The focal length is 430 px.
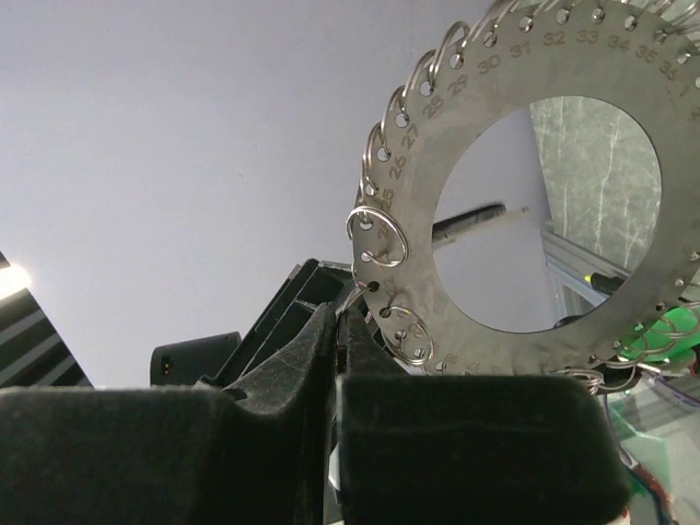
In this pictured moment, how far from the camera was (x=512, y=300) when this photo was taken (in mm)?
807

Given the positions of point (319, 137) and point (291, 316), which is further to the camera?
point (319, 137)

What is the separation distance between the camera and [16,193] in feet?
2.106

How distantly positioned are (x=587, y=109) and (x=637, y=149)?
0.287 ft

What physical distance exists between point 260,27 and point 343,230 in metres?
0.324

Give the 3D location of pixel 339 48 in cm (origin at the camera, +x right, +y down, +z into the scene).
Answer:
(-2.7, -31.0, 62.9)

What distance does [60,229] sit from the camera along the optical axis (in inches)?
26.30

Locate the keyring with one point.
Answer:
(438, 273)

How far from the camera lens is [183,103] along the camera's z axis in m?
0.629

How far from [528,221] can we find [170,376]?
2.140ft

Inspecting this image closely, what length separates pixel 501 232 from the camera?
2.482ft

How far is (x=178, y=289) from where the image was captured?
72.4 centimetres

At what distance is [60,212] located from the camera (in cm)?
65.9

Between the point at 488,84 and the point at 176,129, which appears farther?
the point at 176,129

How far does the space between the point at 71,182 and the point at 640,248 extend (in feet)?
2.602

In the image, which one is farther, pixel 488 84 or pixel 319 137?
pixel 319 137

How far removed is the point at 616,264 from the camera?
575 millimetres

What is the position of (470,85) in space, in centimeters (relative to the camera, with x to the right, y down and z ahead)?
(4.0, -6.2, 15.2)
